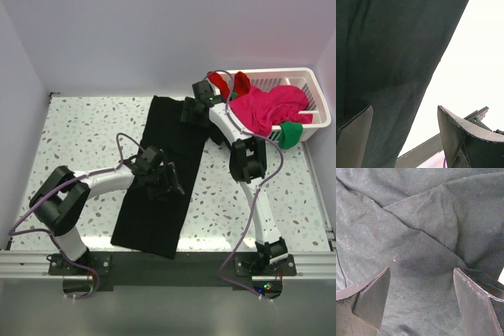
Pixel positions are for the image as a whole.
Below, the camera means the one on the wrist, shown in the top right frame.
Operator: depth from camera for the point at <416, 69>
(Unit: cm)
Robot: Approximately 16.5 cm
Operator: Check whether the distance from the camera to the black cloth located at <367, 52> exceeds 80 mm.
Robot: Yes
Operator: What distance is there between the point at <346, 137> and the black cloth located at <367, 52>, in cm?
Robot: Approximately 6.9 cm
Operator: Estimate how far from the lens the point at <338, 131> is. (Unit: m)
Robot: Approximately 0.076 m
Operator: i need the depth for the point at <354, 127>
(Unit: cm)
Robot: Approximately 9.6 cm
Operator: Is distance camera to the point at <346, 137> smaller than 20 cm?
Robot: Yes
